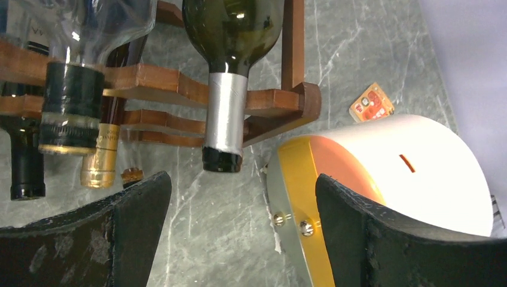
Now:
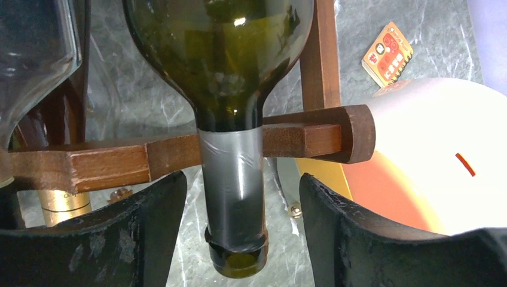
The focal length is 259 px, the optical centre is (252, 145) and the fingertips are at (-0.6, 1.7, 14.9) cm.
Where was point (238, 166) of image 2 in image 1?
[229, 93]
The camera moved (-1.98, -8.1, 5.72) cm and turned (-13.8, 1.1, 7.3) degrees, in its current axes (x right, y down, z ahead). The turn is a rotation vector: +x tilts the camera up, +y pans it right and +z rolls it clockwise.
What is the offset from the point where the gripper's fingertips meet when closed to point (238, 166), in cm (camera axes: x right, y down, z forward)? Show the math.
Match in image 1: (229, 93)
Lens distortion: small
With the camera's turn undone = (229, 93) rotated by (13.8, -1.1, -7.3) degrees = (211, 27)
Disparity in y = 27 - 166 = -139 px
Pixels from centre = 27 - 145 = -118 px
Depth = (focal length * move down - pixels from centre * move ahead) / disparity = (259 * (-8.1) - (-118) * 5.72) / (-139) = (-2097.9 - (-674.96)) / (-139) = -1422.94 / (-139) = 10.2 cm
Right of the camera = (x - centre x) * depth / focal length = (238 - 252) * 10.2 / 259 = -0.6 cm
Down from the camera = (y - centre y) * depth / focal length = (166 - 145) * 10.2 / 259 = 0.8 cm
Offset = (right, down, depth) - fingertips = (-0.6, 0.8, 10.2) - (-0.6, 1.7, 14.9) = (0.0, -0.9, -4.7) cm
Would closing now pinch that exact spot? no
